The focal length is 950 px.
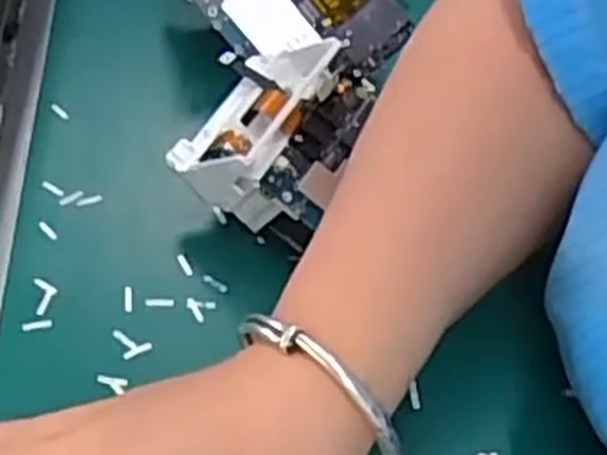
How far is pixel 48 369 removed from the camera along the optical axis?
36.7 centimetres

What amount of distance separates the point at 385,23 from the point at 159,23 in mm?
121

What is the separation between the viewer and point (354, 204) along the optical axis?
299 mm

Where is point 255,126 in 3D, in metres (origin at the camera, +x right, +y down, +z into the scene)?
(-0.020, -0.041, 0.383)

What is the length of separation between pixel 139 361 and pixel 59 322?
0.121 feet

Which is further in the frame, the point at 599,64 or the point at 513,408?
the point at 513,408

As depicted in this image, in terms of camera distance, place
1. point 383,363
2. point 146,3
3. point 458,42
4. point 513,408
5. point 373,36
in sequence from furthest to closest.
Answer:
point 146,3 → point 373,36 → point 513,408 → point 458,42 → point 383,363

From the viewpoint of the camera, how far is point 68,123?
441mm

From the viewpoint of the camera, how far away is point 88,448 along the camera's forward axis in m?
0.245

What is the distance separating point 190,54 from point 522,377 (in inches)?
8.87

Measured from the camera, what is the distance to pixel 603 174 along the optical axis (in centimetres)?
27.9

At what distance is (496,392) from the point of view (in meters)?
0.362

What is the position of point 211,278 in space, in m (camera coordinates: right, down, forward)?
(-0.038, 0.021, 0.392)

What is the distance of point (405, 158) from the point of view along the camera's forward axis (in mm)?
301

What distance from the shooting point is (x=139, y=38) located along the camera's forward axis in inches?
18.77

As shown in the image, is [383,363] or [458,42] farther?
[458,42]

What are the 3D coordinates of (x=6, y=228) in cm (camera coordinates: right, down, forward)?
(-12.7, 0.1, 40.1)

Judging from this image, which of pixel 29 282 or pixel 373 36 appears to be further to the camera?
pixel 373 36

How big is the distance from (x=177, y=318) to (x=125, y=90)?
132 mm

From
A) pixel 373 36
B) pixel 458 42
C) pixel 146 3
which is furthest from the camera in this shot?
pixel 146 3

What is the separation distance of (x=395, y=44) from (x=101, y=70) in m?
0.144

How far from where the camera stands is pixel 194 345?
0.377 meters

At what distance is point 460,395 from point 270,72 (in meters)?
0.157
